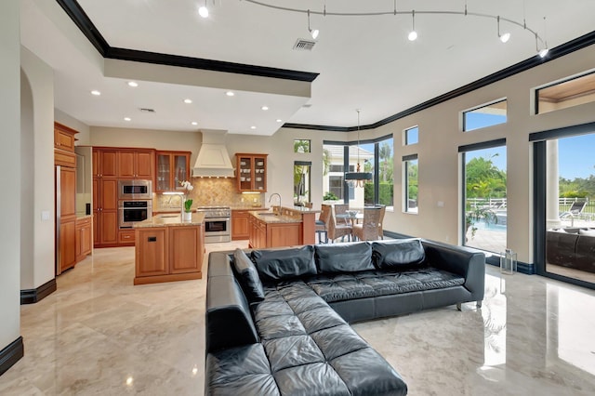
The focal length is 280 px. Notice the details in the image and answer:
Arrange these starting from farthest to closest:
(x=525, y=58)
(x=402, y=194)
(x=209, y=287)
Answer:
1. (x=402, y=194)
2. (x=525, y=58)
3. (x=209, y=287)

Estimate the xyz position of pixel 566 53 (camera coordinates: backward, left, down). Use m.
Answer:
(-4.05, -3.89, -2.09)

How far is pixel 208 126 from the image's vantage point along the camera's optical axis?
736cm

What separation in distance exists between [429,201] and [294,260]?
493 cm

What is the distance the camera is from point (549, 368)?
2236 millimetres

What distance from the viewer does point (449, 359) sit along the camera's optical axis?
237 cm

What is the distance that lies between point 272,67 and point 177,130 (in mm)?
4313

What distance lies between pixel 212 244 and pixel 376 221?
424cm

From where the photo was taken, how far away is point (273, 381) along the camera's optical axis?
56.7 inches

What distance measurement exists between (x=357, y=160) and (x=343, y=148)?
0.63 metres

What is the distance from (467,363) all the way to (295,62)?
437 centimetres

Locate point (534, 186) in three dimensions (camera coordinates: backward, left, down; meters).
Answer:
(-4.66, -3.93, -0.19)

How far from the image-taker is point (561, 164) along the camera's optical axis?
4.41 meters

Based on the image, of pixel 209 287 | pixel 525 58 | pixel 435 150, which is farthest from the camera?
pixel 435 150

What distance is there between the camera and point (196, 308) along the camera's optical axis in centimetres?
348

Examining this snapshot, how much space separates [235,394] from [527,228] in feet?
17.7

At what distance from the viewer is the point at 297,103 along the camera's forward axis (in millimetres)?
5324

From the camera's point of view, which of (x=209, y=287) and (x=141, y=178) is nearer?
(x=209, y=287)

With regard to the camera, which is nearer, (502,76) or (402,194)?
(502,76)

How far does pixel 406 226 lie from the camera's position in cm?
770

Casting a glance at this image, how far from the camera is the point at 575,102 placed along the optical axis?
13.4 feet

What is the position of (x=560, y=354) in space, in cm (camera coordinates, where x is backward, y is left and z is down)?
(-243, -227, 135)
